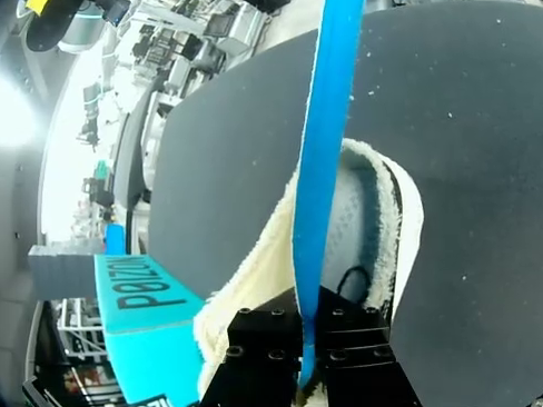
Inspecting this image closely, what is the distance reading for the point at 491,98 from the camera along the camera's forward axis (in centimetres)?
8.9

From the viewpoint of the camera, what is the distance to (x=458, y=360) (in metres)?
0.089

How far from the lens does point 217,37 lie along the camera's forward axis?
4.728ft

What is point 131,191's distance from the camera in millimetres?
1031

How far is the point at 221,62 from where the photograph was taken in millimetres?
1857

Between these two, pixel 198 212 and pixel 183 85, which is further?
pixel 183 85

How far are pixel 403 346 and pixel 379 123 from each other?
6.36 inches

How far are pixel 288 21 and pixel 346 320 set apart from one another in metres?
1.990

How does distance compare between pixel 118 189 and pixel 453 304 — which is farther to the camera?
pixel 118 189

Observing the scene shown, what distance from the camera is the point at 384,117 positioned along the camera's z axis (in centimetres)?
14.8

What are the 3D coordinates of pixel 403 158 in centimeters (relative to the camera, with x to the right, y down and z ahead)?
(8.7, -3.1, 13.7)

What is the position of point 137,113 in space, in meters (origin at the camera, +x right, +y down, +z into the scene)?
(-0.852, -0.544, 1.215)

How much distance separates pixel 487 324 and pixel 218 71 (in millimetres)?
2289

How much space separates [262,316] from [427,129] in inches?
5.79

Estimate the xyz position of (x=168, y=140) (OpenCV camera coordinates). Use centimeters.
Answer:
(-25.2, -14.9, 51.6)

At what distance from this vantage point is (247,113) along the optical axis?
0.901 ft

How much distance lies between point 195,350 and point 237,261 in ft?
0.446

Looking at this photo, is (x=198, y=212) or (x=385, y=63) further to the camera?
(x=198, y=212)

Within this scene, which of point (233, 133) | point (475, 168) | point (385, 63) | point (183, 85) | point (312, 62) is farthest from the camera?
point (183, 85)

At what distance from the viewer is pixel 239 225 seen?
0.854ft

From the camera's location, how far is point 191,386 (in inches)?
9.10

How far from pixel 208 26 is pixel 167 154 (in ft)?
5.122

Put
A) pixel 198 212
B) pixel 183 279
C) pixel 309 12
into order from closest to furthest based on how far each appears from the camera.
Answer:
pixel 198 212, pixel 183 279, pixel 309 12
